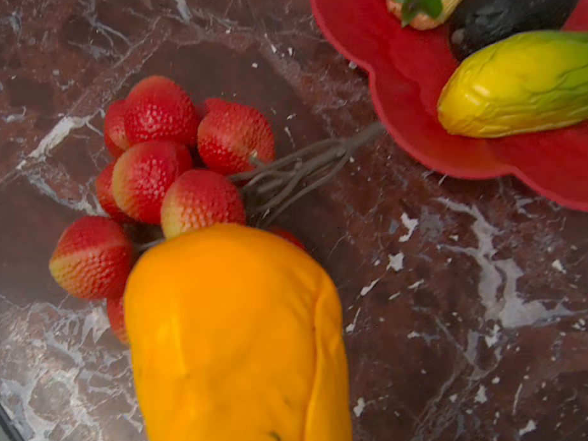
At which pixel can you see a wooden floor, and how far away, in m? Not in frame
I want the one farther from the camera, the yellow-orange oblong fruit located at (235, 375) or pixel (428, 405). Pixel (428, 405)
